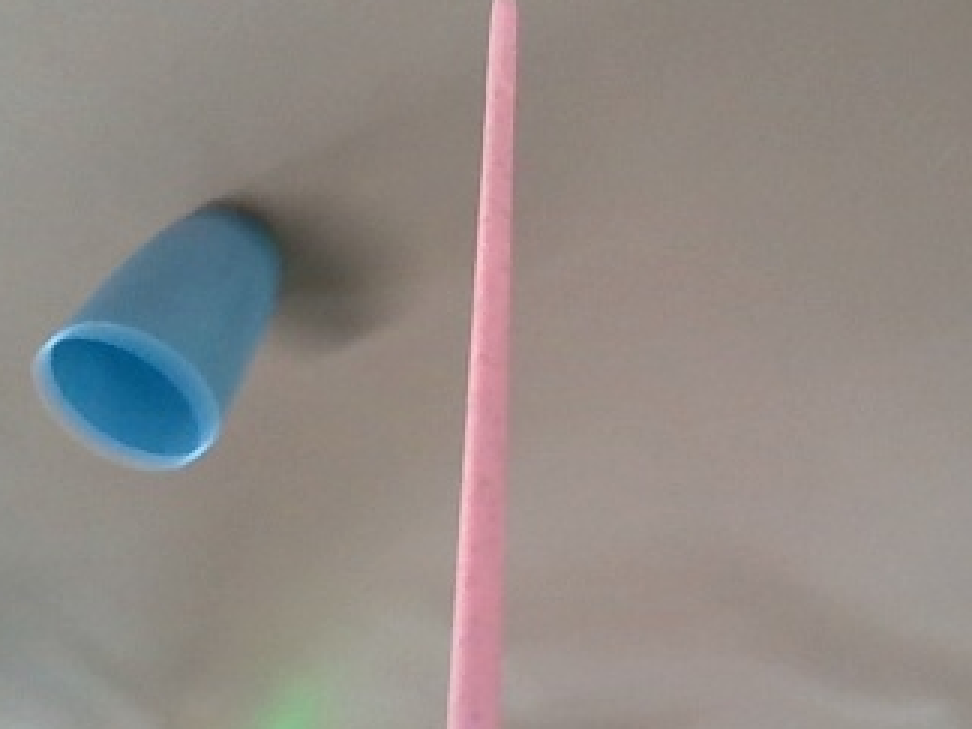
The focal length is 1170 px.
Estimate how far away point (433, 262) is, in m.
0.532
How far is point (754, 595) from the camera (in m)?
0.654
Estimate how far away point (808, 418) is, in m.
0.550
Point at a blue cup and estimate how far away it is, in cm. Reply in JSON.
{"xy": [166, 340], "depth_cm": 47.1}
